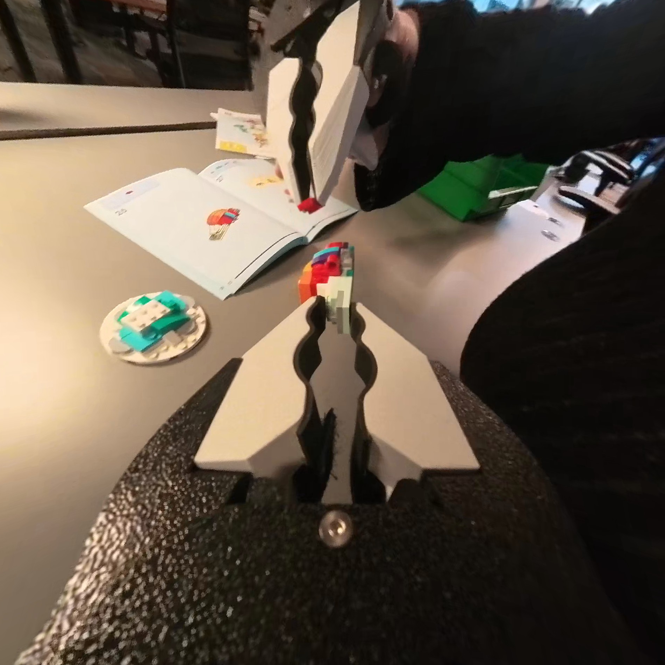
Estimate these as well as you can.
| the surface at (167, 169) or the dark sleeve located at (542, 88) in front | The dark sleeve located at (542, 88). |
| the open instruction booklet located at (201, 222) z distance from camera | 10.8 inches. |
| camera depth of the surface at (172, 23) | 57.3 inches. |
| the small red brick located at (309, 205) distance from the open instruction booklet located at (201, 222) | 6.9 inches. |
| range to the round white plate located at (117, 346) | 7.2 inches. |
